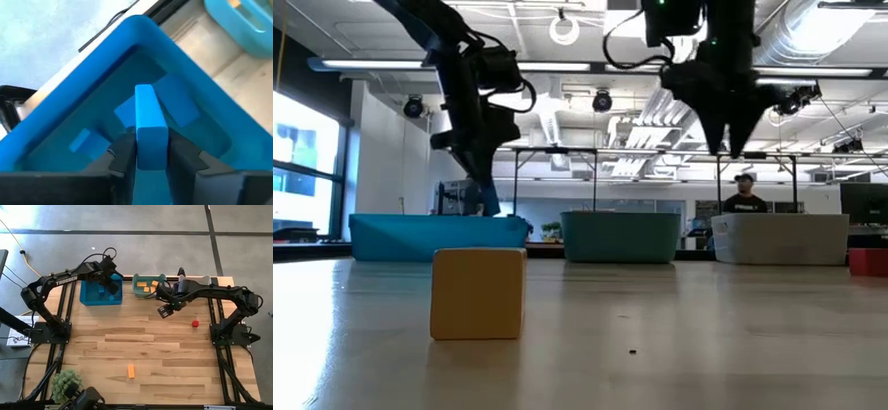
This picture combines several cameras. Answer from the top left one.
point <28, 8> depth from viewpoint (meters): 1.19
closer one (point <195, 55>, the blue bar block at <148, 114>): blue bar block at <148, 114>
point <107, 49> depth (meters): 0.19
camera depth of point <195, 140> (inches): 9
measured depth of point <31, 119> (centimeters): 19
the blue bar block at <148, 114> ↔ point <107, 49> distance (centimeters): 12
